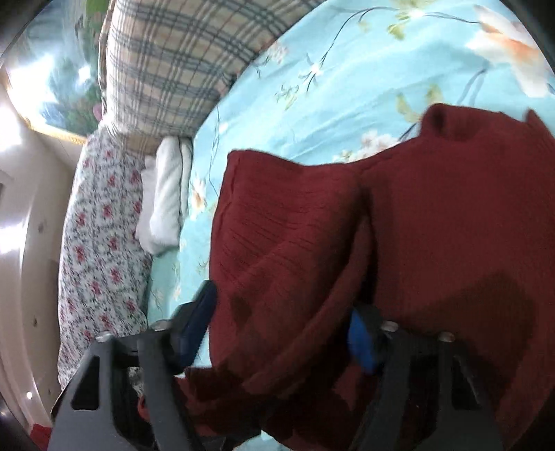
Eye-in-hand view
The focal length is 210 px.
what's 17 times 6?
It's 102
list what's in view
A maroon cloth, a light blue floral sheet, a small white cloth, a checked fabric, a patterned floral fabric and dark gripper fingers.
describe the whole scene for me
A wide-angle view of a light blue floral sheet with a large rumpled maroon cloth spread over it, and dark gripper fingers at the bottom edge. A small white cloth, a checked fabric and a patterned floral fabric sit toward the left and top. The far left is a blurry, pale background with bright spots.
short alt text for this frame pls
Gripper over rumpled maroon cloth on floral sheet
How distant is the folded white cloth at (167,194) from the floral quilt at (101,243) (centimetres)?
Looks like 30.8 cm.
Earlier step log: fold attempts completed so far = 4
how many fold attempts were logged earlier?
The log had 4 fold attempts completed.
